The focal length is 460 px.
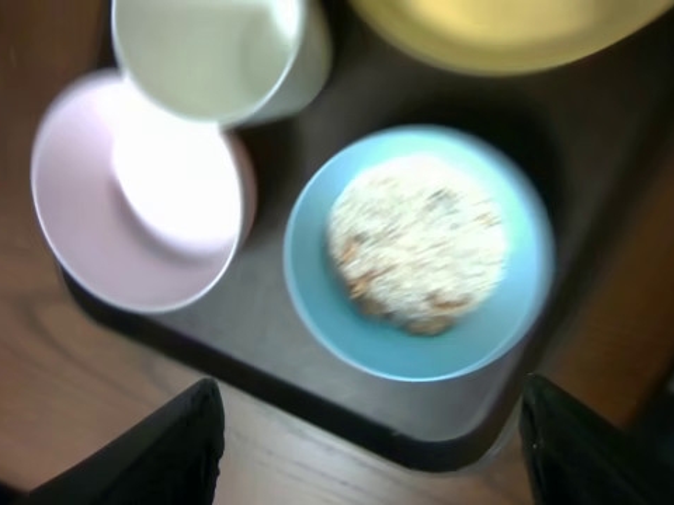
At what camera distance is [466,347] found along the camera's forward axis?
22.6 cm

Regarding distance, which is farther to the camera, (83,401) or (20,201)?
(83,401)

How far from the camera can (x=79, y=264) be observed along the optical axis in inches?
10.16

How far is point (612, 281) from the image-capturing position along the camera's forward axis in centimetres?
23.4

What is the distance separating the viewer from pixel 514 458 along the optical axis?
27.2 centimetres

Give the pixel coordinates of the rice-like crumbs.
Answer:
[417, 240]

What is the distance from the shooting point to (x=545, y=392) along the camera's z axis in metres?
0.08

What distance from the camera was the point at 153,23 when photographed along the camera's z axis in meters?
0.18

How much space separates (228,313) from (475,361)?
0.513 ft

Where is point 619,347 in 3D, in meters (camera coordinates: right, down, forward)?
(0.156, 0.052, 0.240)

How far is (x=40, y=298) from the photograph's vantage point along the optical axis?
1.077ft

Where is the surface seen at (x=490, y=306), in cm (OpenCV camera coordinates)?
(8.2, 2.9, 23.7)

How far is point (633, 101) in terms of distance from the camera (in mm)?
212

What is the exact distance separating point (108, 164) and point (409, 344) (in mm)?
204

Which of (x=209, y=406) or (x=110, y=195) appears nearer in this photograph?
(x=209, y=406)

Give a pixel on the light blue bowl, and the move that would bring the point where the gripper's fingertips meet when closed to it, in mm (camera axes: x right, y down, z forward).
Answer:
(318,281), offset (-15, -19, 148)

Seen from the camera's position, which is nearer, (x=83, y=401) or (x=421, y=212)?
(x=421, y=212)

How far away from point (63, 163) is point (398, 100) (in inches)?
7.19

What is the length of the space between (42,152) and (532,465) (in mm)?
262
